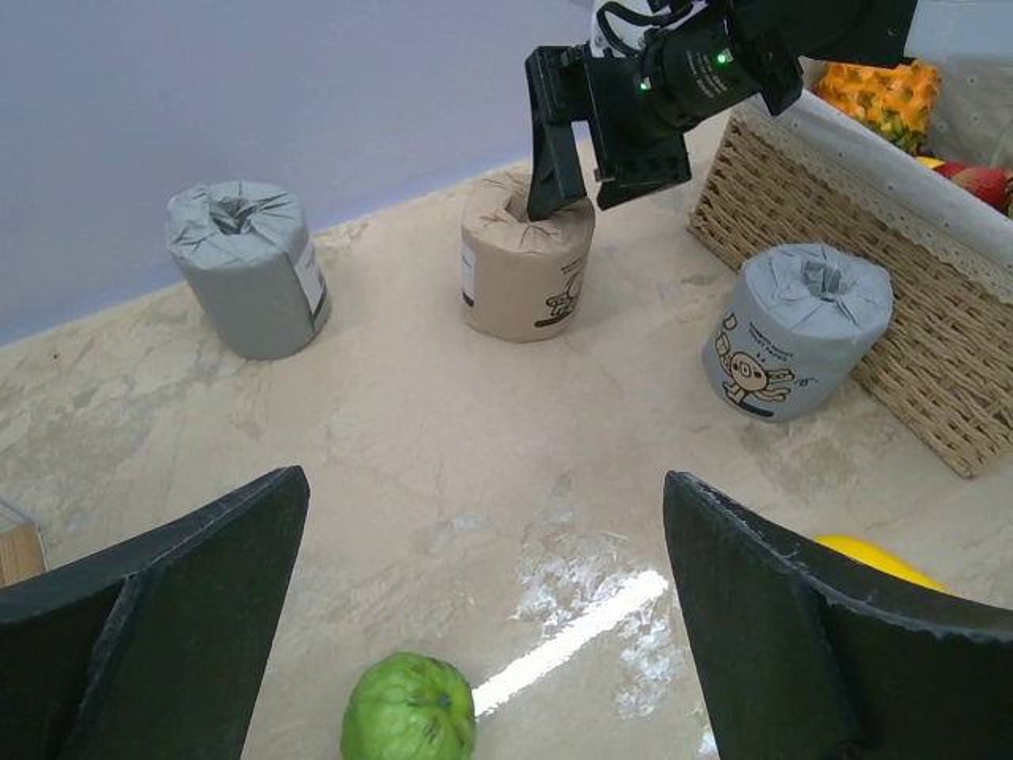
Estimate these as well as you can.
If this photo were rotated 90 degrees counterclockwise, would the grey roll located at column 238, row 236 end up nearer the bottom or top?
Bottom.

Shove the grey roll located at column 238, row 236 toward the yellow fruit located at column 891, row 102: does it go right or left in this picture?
Right.

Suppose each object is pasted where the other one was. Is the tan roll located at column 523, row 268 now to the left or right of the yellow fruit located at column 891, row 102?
Right.

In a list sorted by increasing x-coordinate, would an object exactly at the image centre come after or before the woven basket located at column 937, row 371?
Before.

